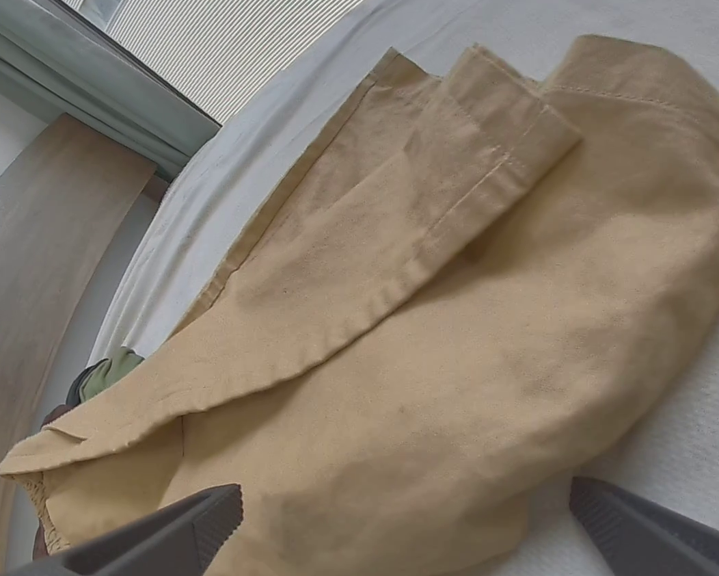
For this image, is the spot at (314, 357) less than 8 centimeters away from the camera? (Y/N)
N
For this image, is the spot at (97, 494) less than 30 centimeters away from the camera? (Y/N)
Y
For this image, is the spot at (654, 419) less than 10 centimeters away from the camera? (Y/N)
Y
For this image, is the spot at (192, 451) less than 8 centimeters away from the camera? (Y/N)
N
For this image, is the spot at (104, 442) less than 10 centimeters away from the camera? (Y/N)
N
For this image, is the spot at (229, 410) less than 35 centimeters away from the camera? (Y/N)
Y
